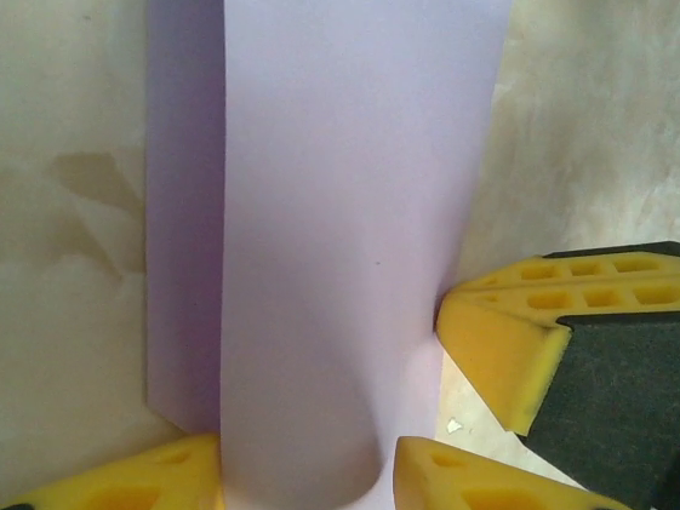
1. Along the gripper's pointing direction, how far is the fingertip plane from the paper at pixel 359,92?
39 millimeters
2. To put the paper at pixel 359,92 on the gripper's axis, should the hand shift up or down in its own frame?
up
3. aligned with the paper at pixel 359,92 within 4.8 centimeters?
no
